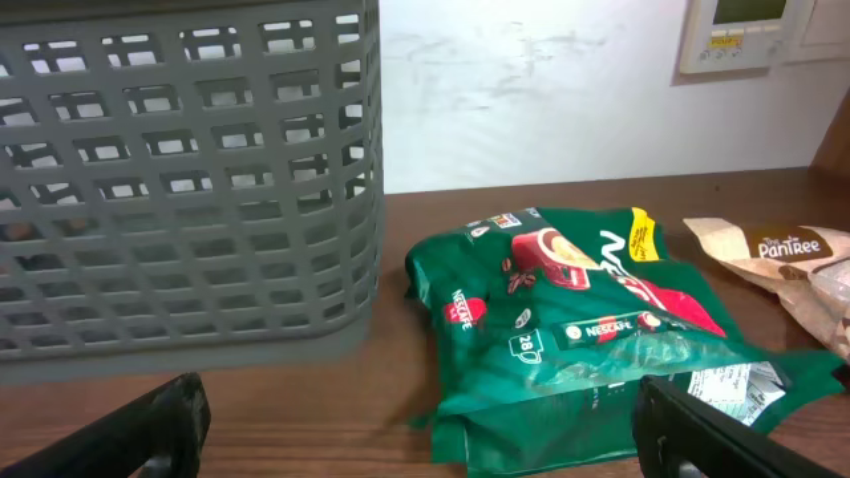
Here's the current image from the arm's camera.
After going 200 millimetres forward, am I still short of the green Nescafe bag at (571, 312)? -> no
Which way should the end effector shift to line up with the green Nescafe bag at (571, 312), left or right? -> right
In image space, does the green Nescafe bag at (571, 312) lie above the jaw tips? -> yes
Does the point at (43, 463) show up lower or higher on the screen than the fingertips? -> lower
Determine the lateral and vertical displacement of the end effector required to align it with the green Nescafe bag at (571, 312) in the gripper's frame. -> right by 83 millimetres, then down by 66 millimetres
